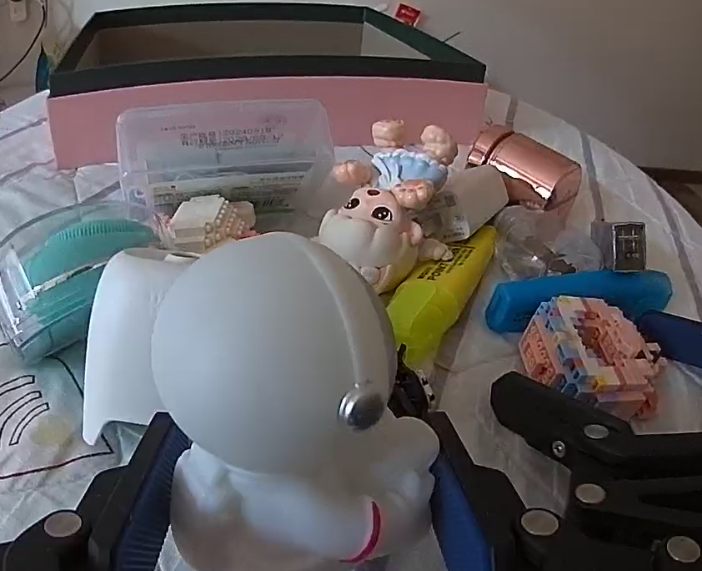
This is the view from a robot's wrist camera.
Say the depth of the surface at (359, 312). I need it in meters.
0.080 m from the camera.
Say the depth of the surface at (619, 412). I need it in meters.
0.160 m from the camera.
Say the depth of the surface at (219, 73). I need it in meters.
0.271 m from the camera.
